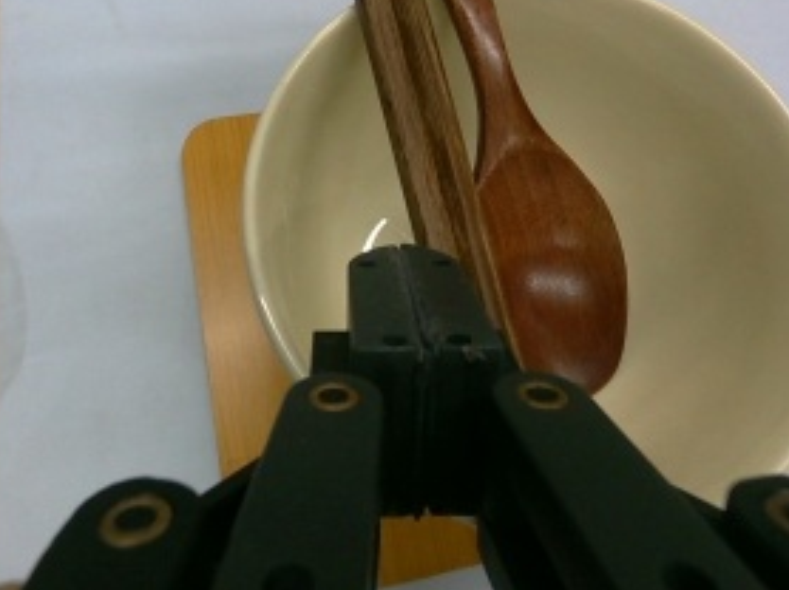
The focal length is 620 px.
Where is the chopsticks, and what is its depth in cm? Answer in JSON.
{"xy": [401, 69], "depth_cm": 11.0}
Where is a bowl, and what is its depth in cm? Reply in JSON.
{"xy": [727, 197], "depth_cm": 14.4}
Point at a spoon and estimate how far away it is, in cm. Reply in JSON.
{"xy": [540, 222], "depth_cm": 14.7}
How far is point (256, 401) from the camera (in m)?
0.17
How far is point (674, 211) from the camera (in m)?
0.16
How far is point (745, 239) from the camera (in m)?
0.14
